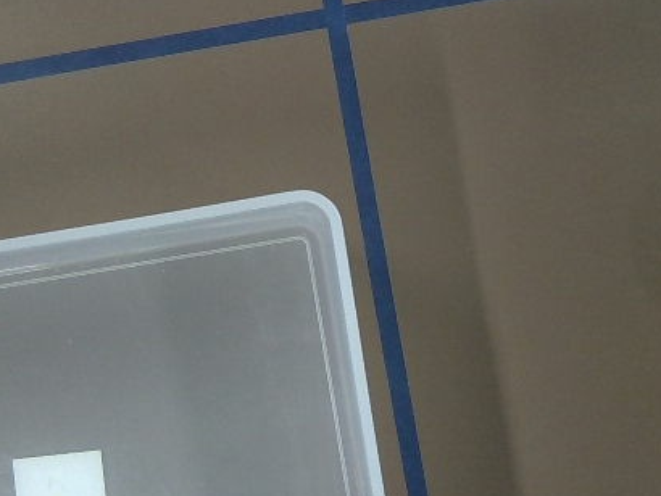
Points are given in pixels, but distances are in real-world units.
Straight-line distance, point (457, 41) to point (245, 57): 10.8 centimeters.
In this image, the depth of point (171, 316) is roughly 37.8 centimeters.
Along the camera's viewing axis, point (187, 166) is 37.8 centimeters out.
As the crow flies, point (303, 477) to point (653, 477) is 17.6 centimeters.
